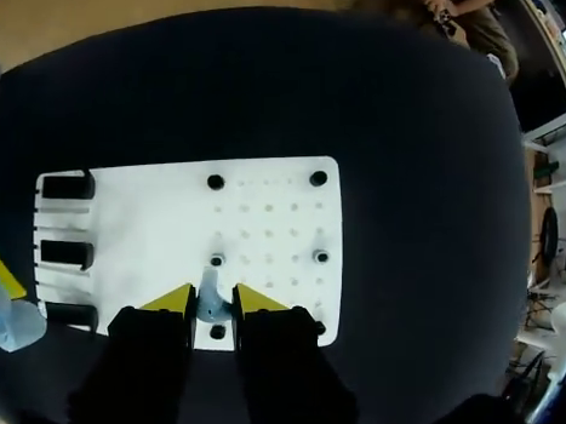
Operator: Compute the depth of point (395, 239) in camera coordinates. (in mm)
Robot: 219 mm.
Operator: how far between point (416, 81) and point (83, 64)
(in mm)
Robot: 389 mm.
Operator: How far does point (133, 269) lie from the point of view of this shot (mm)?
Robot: 185 mm.
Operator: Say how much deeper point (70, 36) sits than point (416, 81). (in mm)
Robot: 668 mm.
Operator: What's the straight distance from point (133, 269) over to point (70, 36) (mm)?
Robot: 1786 mm.
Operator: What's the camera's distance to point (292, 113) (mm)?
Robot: 216 mm.
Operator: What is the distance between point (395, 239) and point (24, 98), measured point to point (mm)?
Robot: 469 mm.
